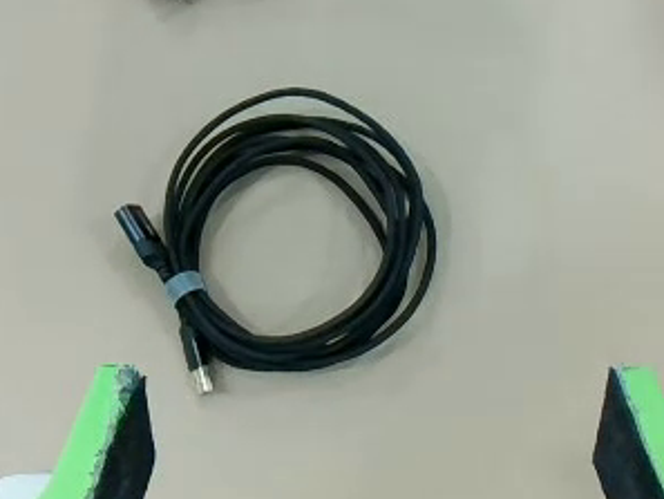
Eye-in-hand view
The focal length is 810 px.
Of point (419, 473) and point (148, 21), nearest the camera position is point (419, 473).
Looking at point (486, 356) and point (112, 30), the one further back is point (112, 30).
distance from point (486, 356) to point (548, 341) is roughly 0.03m
Point (544, 50) has a depth from the camera of 0.43m.
Measured from the camera, point (548, 341) is 0.39m away.
